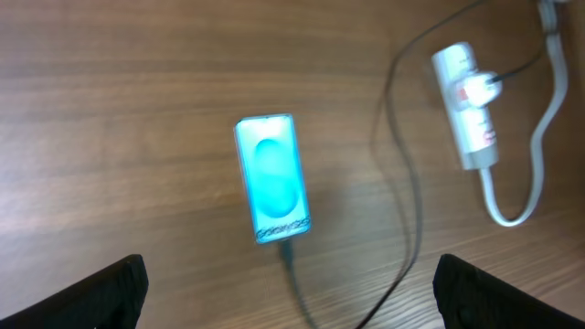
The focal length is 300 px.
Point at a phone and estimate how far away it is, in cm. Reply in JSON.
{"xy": [265, 132], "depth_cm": 35.0}
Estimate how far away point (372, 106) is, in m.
0.43
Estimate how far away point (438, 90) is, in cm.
48.4
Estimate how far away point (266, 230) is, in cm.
34.1
